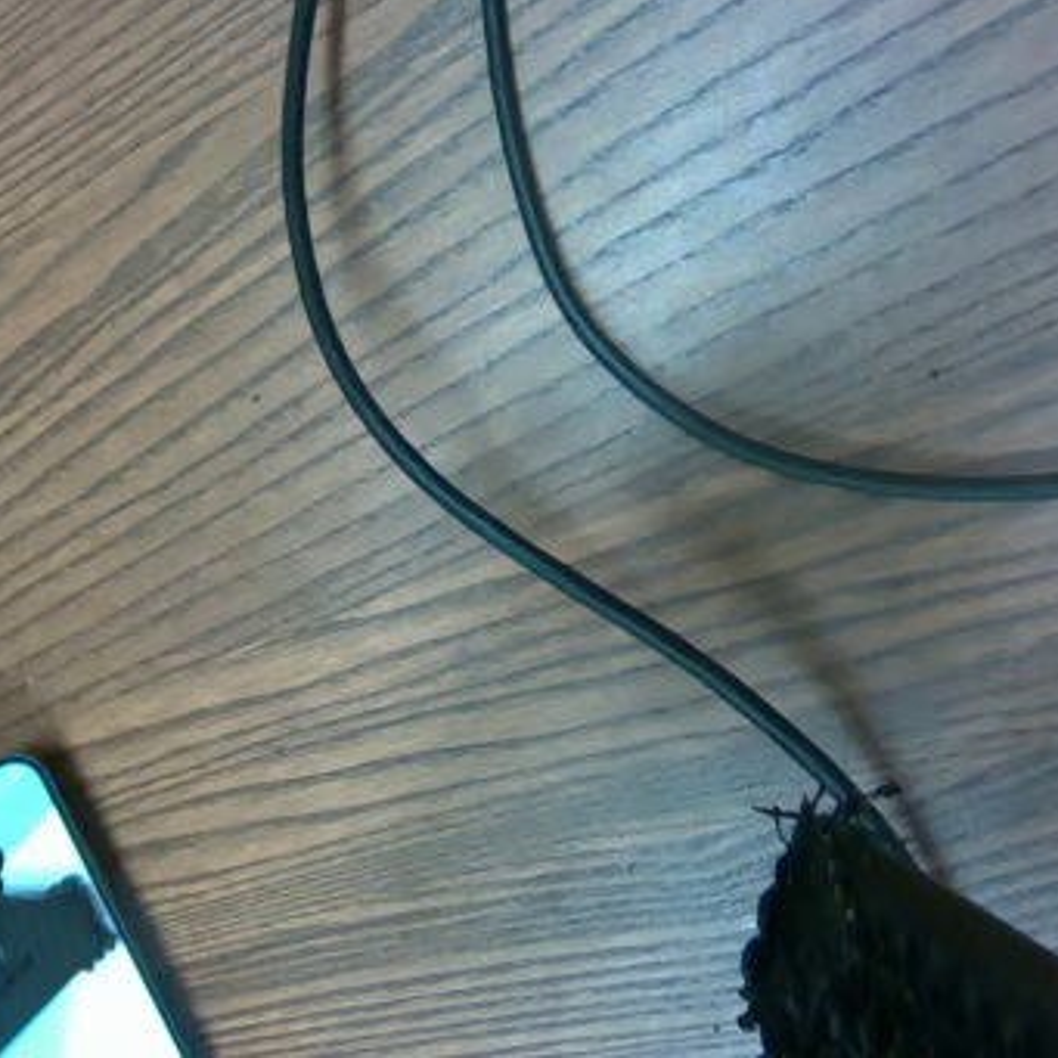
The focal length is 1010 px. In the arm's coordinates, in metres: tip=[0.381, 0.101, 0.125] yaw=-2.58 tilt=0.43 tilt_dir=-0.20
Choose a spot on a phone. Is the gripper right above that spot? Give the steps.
Phone: pixel (48, 1009)
Going straight down, the gripper lands at: (569, 585)
Offset right in the image ≈ -0.140 m
Offset up in the image ≈ -0.132 m
Image right, in the arm's axes = (cos(yaw), sin(yaw)) = (cos(-2.58), sin(-2.58)) = (-0.846, -0.533)
Image up, in the arm's axes = (-sin(yaw), cos(yaw)) = (0.533, -0.846)
Move = offset right × image right + offset up × image up = -0.140 × (-0.846, -0.533) + (-0.132) × (0.533, -0.846) = (0.048, 0.186) m
Target = tip + move = (0.381, 0.101) + (0.048, 0.186) = (0.429, 0.287) m
Length of the move = √(0.048² + 0.186²) = 0.192 m
Lined up (within 0.02 m)? 0.192 ≥ 0.02, so no
